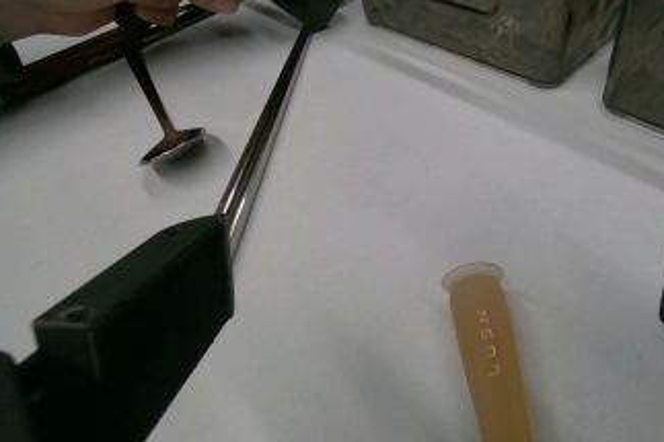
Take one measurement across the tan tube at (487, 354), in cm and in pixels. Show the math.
Physical span ≈ 1.6 cm
Opposite edges: (461, 360), (516, 349)
Apparent span = √((516 - 461)² + (360 - 349)²) = 56 px
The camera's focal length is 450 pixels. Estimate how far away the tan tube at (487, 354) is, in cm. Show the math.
Distance = focal length · physical span / apparent span = 450 · 1.6 / 56 = 12.9 cm
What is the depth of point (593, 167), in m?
0.187
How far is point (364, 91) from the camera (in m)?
0.252
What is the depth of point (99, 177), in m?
0.239
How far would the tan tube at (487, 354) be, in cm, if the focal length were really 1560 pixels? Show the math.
Distance = focal length · physical span / apparent span = 1560 · 1.6 / 56 = 44.6 cm
